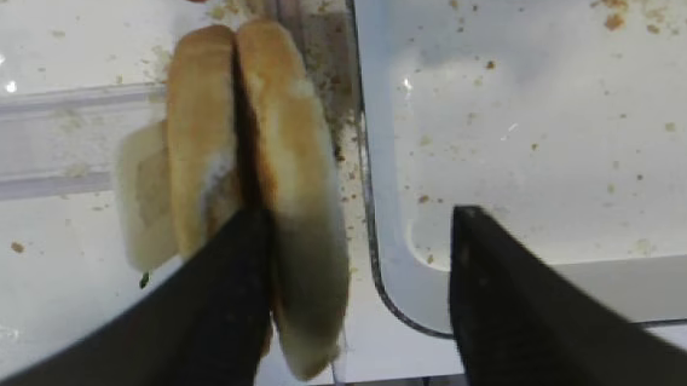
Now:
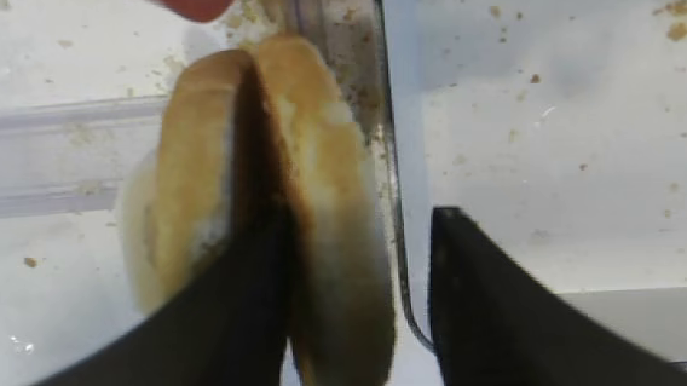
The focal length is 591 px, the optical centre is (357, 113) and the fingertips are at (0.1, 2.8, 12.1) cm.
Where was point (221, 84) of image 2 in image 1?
[219, 46]
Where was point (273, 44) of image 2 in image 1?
[250, 28]
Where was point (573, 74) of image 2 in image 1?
[524, 60]
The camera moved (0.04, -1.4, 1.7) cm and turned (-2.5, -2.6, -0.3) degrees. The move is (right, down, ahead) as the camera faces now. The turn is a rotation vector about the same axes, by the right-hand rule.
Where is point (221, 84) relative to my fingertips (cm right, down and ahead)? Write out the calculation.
Same point in image 1: (219, 46)
Lens distortion: small
With the camera's turn undone = (219, 46) rotated by (2.5, 2.6, 0.3) degrees = (247, 20)
Parallax in y = 20 - 84 = -64 px
Pixels from centre = 20 - 113 = -93 px
Depth = (focal length × move down - pixels from centre × move ahead) / parallax = (591 × (-1.4) - (-93) × 1.7) / (-64) = (-827.4 - (-158.1)) / (-64) = -669.3 / (-64) = 10.5 cm
Right of the camera = (x - centre x) × depth / focal length = (221 - 357) × 10.5 / 591 = -2.4 cm
Down from the camera = (y - centre y) × depth / focal length = (84 - 113) × 10.5 / 591 = -0.5 cm
Offset = (right, down, depth) - fingertips = (-2.4, -0.5, 10.5) - (0.1, 2.8, 12.1) = (-2.5, -3.3, -1.6) cm
Would closing now pinch that exact spot? no
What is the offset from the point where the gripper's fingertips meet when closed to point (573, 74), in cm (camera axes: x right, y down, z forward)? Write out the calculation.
Same point in image 1: (524, 60)
Lens distortion: small
With the camera's turn undone = (524, 60) rotated by (2.5, 2.6, 0.3) degrees = (555, 34)
Parallax in y = 34 - 74 = -40 px
Pixels from centre = 34 - 113 = -79 px
Depth = (focal length × move down - pixels from centre × move ahead) / parallax = (591 × (-1.4) - (-79) × 1.7) / (-40) = (-827.4 - (-134.3)) / (-40) = -693.1 / (-40) = 17.3 cm
Right of the camera = (x - centre x) × depth / focal length = (573 - 357) × 17.3 / 591 = 6.3 cm
Down from the camera = (y - centre y) × depth / focal length = (74 - 113) × 17.3 / 591 = -1.1 cm
Offset = (right, down, depth) - fingertips = (6.3, -1.1, 17.3) - (0.1, 2.8, 12.1) = (6.2, -3.9, 5.2) cm
Would closing now pinch that exact spot? no
